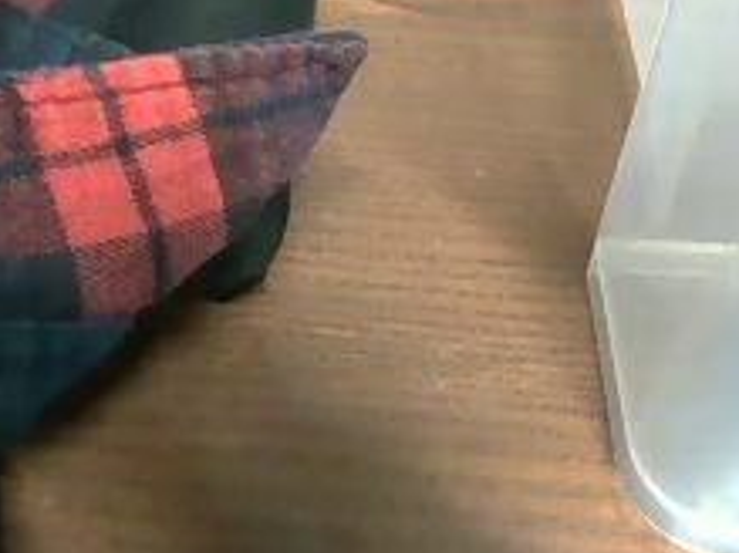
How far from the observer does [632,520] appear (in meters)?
0.222

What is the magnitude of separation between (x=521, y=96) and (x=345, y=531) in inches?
5.03

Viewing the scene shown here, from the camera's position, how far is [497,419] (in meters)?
0.231

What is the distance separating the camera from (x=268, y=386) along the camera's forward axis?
0.748 feet

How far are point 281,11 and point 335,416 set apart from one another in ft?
0.300

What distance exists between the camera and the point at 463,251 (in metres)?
0.256

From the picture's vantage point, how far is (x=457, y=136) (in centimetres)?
27.7

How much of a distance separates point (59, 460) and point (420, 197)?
105 mm

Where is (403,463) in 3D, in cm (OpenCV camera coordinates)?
(0.6, 3.7, 22.2)

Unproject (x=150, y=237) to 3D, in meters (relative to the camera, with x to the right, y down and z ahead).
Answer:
(-0.036, -0.006, 0.174)

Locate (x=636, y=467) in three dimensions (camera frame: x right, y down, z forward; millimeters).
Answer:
(49, 37, 221)

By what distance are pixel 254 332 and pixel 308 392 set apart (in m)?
0.018

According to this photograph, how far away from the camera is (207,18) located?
24.0 centimetres

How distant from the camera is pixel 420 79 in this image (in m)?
0.287

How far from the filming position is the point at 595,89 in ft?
0.961

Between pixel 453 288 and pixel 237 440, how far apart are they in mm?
61

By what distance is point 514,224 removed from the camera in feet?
0.862
